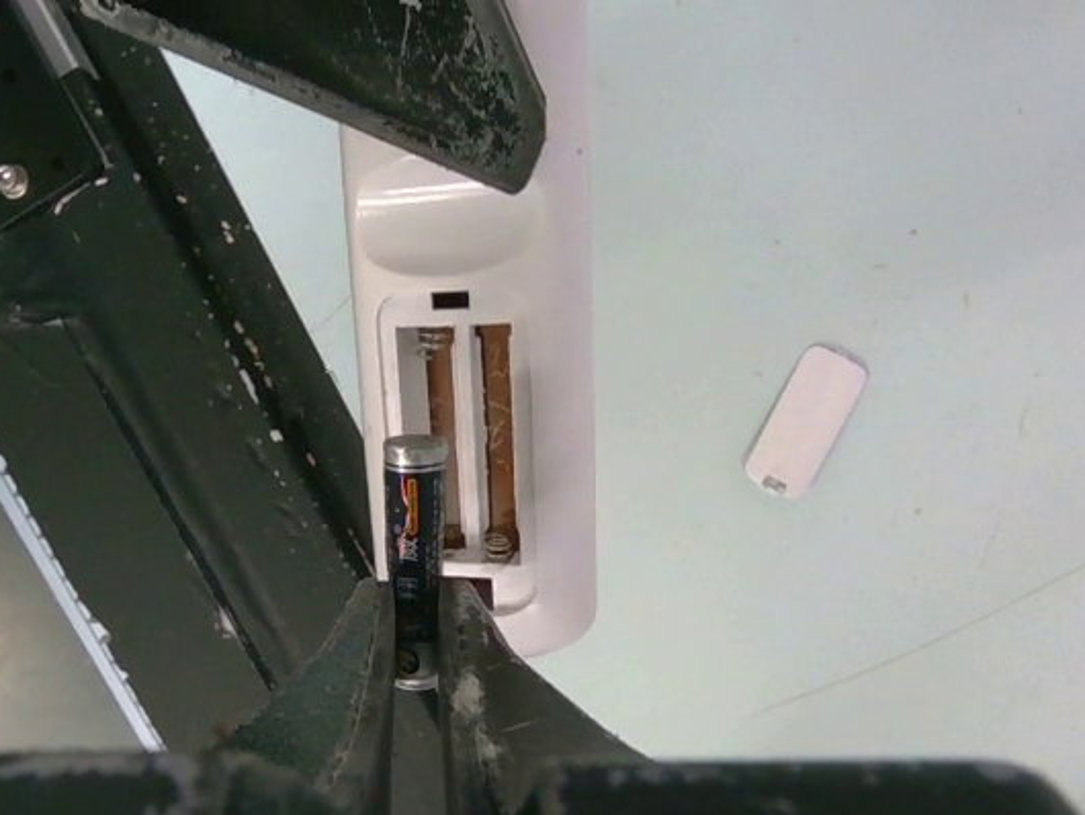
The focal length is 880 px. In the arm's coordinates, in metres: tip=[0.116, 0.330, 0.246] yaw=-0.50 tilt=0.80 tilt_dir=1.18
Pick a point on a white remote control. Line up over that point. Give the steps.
White remote control: pixel (555, 390)
Going straight down, the gripper lands at: (480, 484)
Offset right in the image ≈ 0.023 m
Offset up in the image ≈ 0.035 m
Image right, in the arm's axes = (cos(yaw), sin(yaw)) = (cos(-0.50), sin(-0.50)) = (0.878, -0.479)
Image up, in the arm's axes = (-sin(yaw), cos(yaw)) = (0.479, 0.878)
Move = offset right × image right + offset up × image up = 0.023 × (0.878, -0.479) + 0.035 × (0.479, 0.878) = (0.037, 0.020) m
Goal = tip + move = (0.116, 0.330) + (0.037, 0.020) = (0.153, 0.350) m
Length of the move = √(0.037² + 0.020²) = 0.042 m
Lined up to begin with (within 0.02 m)? 0.042 ≥ 0.02, so no
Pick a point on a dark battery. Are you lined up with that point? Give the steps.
Dark battery: pixel (416, 515)
Going straight down, the gripper lands at: (480, 484)
Offset right in the image ≈ 0.002 m
Offset up in the image ≈ 0.016 m (as if seen from straight overhead; perspective puts the point's pixel below the landing spot)
Image right, in the arm's axes = (cos(yaw), sin(yaw)) = (cos(-0.50), sin(-0.50)) = (0.878, -0.479)
Image up, in the arm's axes = (-sin(yaw), cos(yaw)) = (0.479, 0.878)
Move = offset right × image right + offset up × image up = 0.002 × (0.878, -0.479) + 0.016 × (0.479, 0.878) = (0.009, 0.013) m
Goal = tip + move = (0.116, 0.330) + (0.009, 0.013) = (0.125, 0.343) m
Length of the move = √(0.009² + 0.013²) = 0.016 m
Lined up (within 0.02 m)? 0.016 < 0.02, so yes
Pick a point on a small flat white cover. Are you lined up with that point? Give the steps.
Small flat white cover: pixel (805, 420)
Going straight down, the gripper lands at: (480, 484)
Offset right in the image ≈ 0.133 m
Offset up in the image ≈ 0.028 m
Image right, in the arm's axes = (cos(yaw), sin(yaw)) = (cos(-0.50), sin(-0.50)) = (0.878, -0.479)
Image up, in the arm's axes = (-sin(yaw), cos(yaw)) = (0.479, 0.878)
Move = offset right × image right + offset up × image up = 0.133 × (0.878, -0.479) + 0.028 × (0.479, 0.878) = (0.130, -0.039) m
Goal = tip + move = (0.116, 0.330) + (0.130, -0.039) = (0.246, 0.291) m
Length of the move = √(0.130² + (-0.039)²) = 0.136 m
Lined up (within 0.02 m)? 0.136 ≥ 0.02, so no
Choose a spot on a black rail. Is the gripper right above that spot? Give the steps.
Black rail: pixel (60, 390)
Going straight down, the gripper lands at: (480, 484)
Offset right in the image ≈ -0.184 m
Offset up in the image ≈ 0.040 m
Image right, in the arm's axes = (cos(yaw), sin(yaw)) = (cos(-0.50), sin(-0.50)) = (0.878, -0.479)
Image up, in the arm's axes = (-sin(yaw), cos(yaw)) = (0.479, 0.878)
Move = offset right × image right + offset up × image up = -0.184 × (0.878, -0.479) + 0.040 × (0.479, 0.878) = (-0.142, 0.123) m
Goal = tip + move = (0.116, 0.330) + (-0.142, 0.123) = (-0.026, 0.453) m
Length of the move = √((-0.142)² + 0.123²) = 0.188 m
Lined up (within 0.02 m)? 0.188 ≥ 0.02, so no
